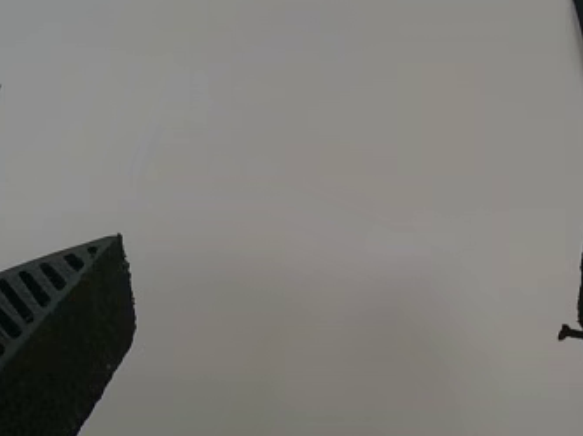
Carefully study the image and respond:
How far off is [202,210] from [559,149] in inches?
7.70

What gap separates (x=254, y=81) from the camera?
43.3 centimetres

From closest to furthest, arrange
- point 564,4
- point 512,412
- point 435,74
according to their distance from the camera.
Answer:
point 512,412 → point 435,74 → point 564,4

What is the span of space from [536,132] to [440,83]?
68 mm

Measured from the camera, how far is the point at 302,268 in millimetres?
336

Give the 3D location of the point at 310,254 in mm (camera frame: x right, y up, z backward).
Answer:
(10, -18, -341)

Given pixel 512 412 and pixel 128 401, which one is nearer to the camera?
pixel 512 412

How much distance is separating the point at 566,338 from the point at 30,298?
0.819ft

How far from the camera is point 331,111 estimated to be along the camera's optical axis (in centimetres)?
40.7

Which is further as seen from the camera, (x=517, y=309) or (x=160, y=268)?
(x=160, y=268)

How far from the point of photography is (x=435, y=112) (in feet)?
1.298

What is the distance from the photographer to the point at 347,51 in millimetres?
441

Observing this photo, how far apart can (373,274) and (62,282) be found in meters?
0.232

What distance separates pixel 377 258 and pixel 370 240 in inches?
0.46

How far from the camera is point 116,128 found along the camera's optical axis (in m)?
0.419

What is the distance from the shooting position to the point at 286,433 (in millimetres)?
283

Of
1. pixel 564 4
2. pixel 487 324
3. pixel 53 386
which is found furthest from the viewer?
pixel 564 4

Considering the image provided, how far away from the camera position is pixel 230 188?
0.377 m

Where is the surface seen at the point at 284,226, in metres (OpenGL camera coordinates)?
(-0.003, -0.005, -0.355)

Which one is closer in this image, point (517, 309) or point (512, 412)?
point (512, 412)

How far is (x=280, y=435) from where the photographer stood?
0.283m

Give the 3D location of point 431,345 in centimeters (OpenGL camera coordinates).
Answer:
(6.2, -5.7, -29.9)

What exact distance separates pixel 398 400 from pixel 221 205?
0.469 ft
